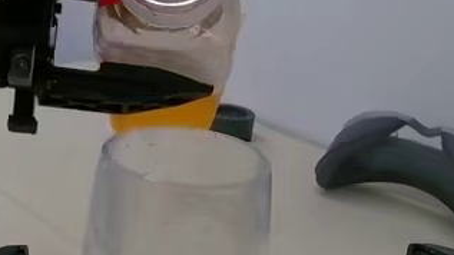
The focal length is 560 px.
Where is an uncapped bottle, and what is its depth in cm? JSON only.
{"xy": [162, 17], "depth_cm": 20.9}
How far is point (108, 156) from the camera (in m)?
0.177
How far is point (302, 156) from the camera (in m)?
0.644
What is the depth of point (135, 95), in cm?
23.4
